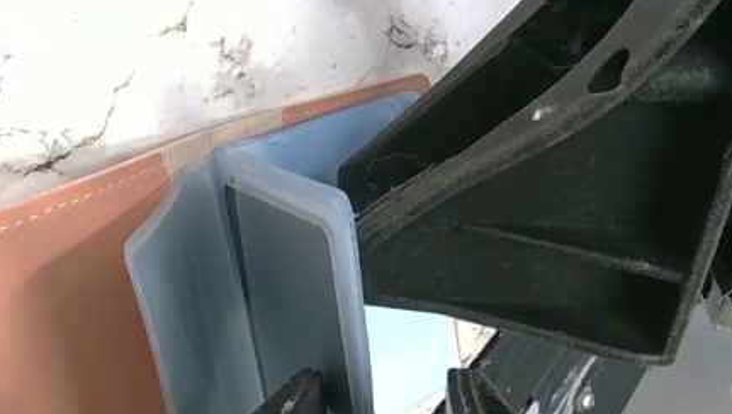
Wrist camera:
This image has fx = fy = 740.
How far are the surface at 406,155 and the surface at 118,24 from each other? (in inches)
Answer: 2.9 inches.
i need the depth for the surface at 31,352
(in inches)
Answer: 5.9 inches.
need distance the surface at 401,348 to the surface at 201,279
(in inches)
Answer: 3.8 inches.
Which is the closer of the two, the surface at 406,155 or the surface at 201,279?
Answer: The surface at 201,279.
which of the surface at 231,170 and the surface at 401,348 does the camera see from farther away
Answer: The surface at 401,348.
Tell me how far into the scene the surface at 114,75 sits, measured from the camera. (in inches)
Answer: 6.4 inches.
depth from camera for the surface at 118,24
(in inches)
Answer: 6.4 inches.
